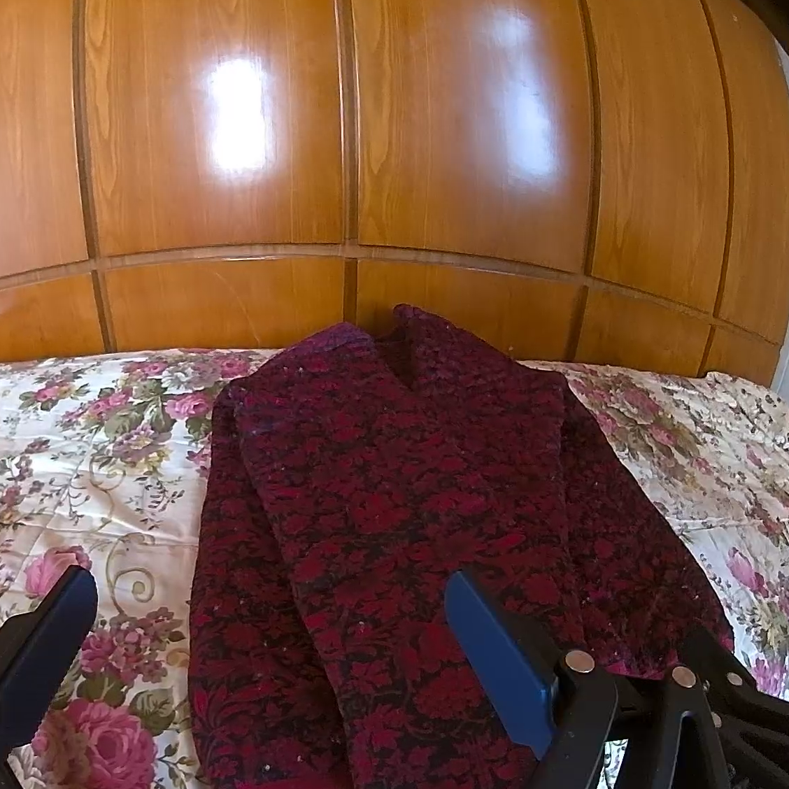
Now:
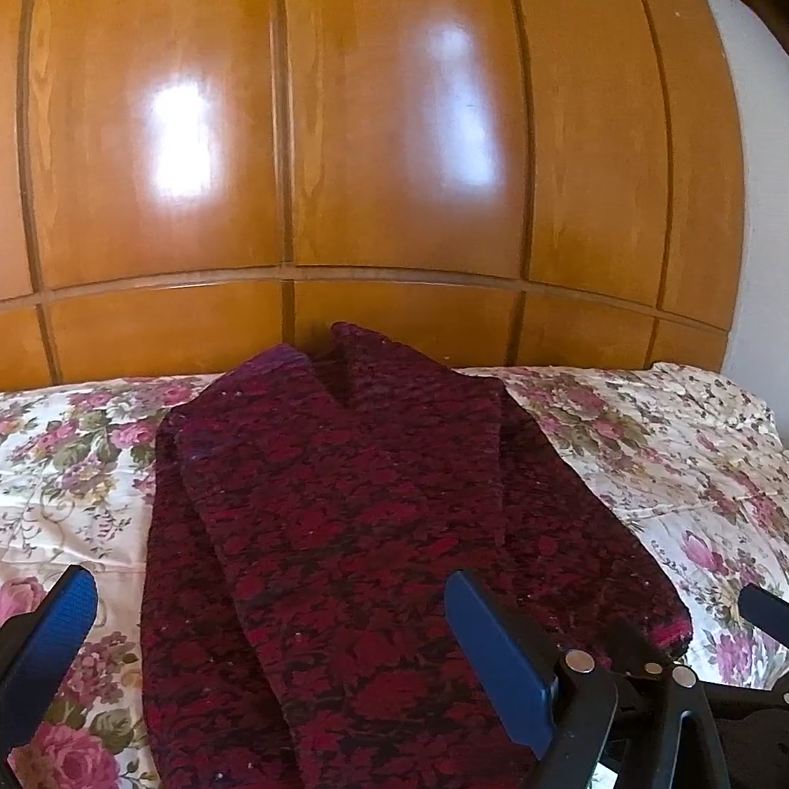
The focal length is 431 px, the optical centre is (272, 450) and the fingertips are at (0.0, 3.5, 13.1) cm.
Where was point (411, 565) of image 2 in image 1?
[479, 558]
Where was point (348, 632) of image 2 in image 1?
[413, 624]
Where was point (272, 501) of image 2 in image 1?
[335, 482]
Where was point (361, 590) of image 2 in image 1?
[428, 580]
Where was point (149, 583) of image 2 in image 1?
[202, 558]
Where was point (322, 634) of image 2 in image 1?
[385, 624]
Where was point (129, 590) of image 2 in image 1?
[179, 565]
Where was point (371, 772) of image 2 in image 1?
[427, 773]
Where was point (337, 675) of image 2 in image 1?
[399, 668]
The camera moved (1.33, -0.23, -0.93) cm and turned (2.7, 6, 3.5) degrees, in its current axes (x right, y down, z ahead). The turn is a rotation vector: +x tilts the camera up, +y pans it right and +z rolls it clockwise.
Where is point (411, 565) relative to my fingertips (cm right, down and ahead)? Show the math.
In image 1: (479, 558)
Lens distortion: too large to triangulate
Depth ≈ 19.7 cm
Right of the camera ≈ 6.8 cm
Down from the camera ≈ 5.6 cm
Offset = (right, down, depth) - fingertips = (6.8, 5.6, 19.7) - (0.0, 3.5, 13.1) = (6.8, 2.1, 6.6) cm
If I closed now, would that point be between the fingertips? no
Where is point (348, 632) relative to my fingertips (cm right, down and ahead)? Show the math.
In image 1: (413, 624)
Lens distortion: too large to triangulate
Depth ≈ 17.7 cm
Right of the camera ≈ 3.4 cm
Down from the camera ≈ 8.1 cm
Offset = (right, down, depth) - fingertips = (3.4, 8.1, 17.7) - (0.0, 3.5, 13.1) = (3.4, 4.6, 4.6) cm
If I closed now, would that point be between the fingertips? no
